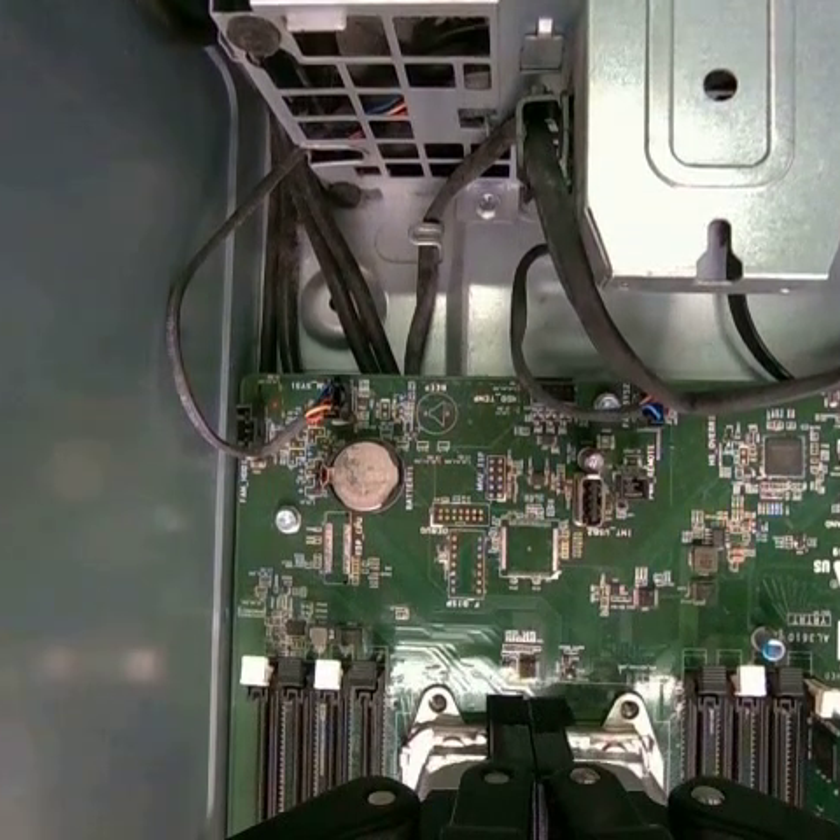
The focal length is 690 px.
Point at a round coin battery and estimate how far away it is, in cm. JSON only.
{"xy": [366, 475], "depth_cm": 20.1}
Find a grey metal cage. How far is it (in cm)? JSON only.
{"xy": [720, 142], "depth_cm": 12.4}
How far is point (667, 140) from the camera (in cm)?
12.5
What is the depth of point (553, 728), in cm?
13.4
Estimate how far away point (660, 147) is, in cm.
12.5
